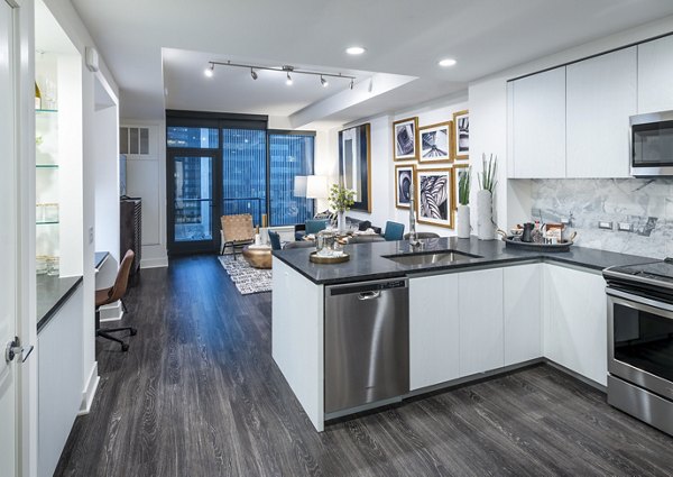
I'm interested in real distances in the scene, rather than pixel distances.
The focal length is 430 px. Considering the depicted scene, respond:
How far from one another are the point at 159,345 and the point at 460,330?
266cm

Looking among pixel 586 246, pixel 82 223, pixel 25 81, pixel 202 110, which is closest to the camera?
pixel 25 81

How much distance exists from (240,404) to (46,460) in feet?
3.70

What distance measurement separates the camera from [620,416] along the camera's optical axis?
8.69 feet

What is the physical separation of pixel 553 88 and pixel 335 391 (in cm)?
286

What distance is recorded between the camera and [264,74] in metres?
5.75

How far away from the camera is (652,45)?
277 cm

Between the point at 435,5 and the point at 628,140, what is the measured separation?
159 cm

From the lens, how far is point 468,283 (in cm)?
300

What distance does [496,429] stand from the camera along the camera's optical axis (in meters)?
2.54

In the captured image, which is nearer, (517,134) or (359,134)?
(517,134)

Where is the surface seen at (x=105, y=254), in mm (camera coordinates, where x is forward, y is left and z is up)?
(4535, 2416, -165)

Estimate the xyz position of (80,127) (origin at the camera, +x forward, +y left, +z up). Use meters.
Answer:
(2.68, 1.59, 0.69)

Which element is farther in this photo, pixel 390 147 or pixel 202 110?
pixel 202 110

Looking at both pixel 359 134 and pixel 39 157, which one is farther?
pixel 359 134

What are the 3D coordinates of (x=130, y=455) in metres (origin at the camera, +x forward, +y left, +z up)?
(2.30, 1.10, -1.15)

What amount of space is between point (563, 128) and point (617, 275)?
51.9 inches

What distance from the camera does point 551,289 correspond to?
3.24m

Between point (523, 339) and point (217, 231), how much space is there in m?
7.10

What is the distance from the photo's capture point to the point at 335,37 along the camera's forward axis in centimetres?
310

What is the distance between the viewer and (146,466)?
221cm

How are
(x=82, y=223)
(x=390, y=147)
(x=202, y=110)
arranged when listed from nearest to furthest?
(x=82, y=223), (x=390, y=147), (x=202, y=110)

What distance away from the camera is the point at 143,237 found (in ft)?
25.1
